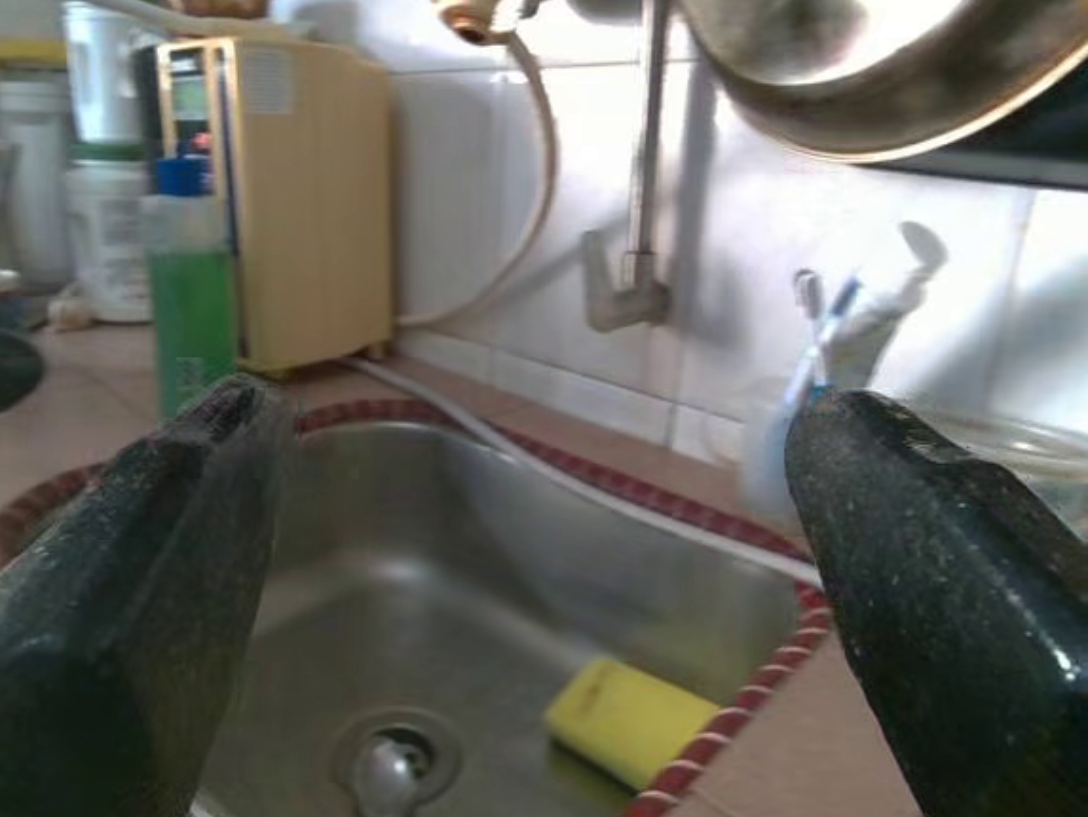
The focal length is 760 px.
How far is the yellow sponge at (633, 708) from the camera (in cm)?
48.4
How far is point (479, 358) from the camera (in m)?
0.694
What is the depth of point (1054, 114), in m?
0.336
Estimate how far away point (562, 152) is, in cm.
58.7
